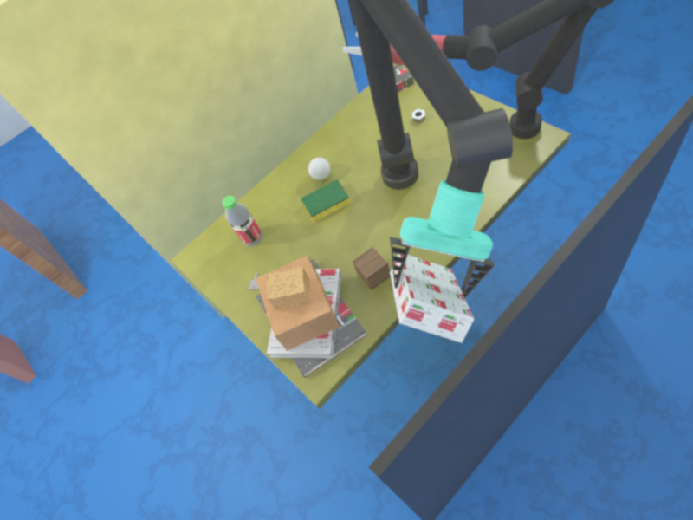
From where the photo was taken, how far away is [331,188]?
1.272 metres

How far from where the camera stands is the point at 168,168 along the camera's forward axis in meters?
1.453

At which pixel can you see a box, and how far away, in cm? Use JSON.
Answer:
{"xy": [431, 300], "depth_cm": 74.5}

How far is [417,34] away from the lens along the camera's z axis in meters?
0.731

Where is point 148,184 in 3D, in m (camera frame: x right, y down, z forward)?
(-0.556, -0.213, 1.434)

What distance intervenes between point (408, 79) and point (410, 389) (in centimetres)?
97.2

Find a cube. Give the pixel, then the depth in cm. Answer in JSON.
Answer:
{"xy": [372, 268], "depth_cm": 109.1}

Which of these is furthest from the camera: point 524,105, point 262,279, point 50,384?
point 50,384

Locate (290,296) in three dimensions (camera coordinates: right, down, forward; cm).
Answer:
(-10.7, 7.0, 97.8)

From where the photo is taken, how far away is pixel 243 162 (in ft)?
5.386

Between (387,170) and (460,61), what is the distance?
58.66 inches

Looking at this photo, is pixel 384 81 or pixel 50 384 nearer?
pixel 384 81

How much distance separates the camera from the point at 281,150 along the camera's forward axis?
173.3cm

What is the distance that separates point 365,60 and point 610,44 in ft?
6.206

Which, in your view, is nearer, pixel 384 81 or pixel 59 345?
pixel 384 81

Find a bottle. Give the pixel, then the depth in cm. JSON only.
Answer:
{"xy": [242, 222], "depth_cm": 118.6}

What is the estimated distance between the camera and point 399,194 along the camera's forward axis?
124.9 cm

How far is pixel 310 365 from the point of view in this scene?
1.050m

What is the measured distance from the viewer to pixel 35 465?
184.8 cm

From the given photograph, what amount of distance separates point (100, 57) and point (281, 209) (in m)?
0.535
